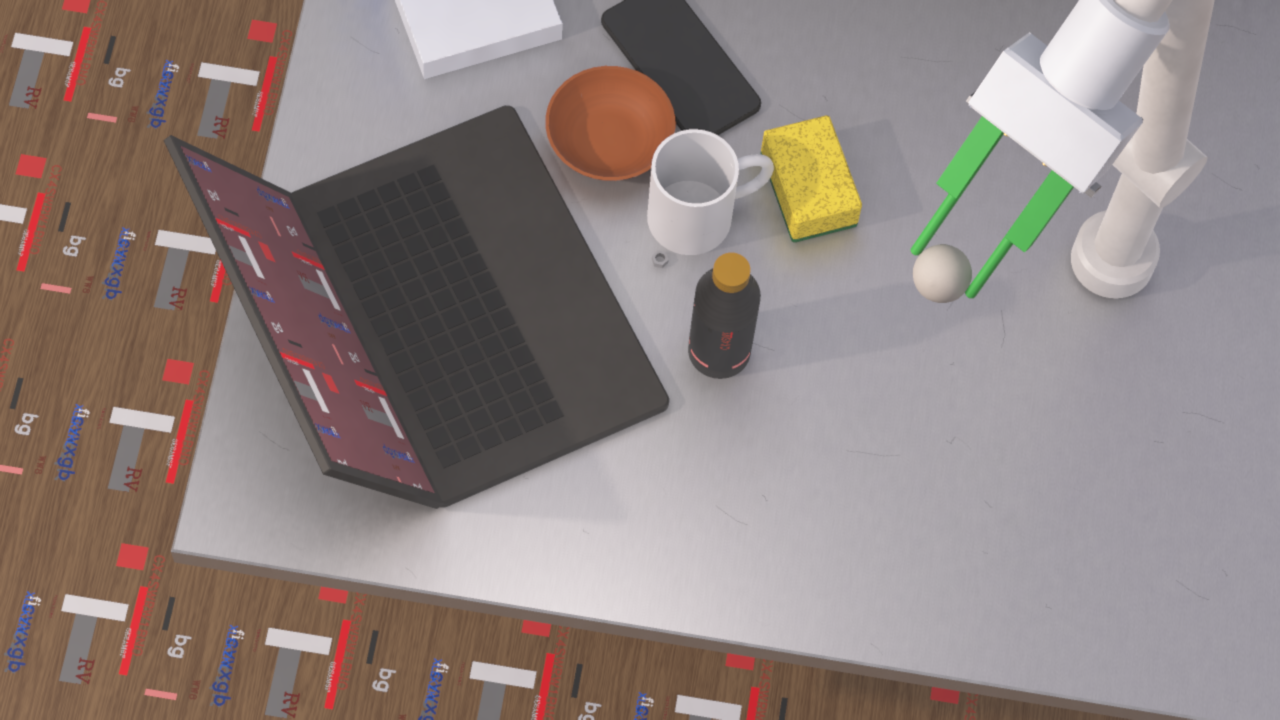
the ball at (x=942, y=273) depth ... 206 centimeters
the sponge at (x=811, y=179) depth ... 247 centimeters
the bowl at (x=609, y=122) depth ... 253 centimeters
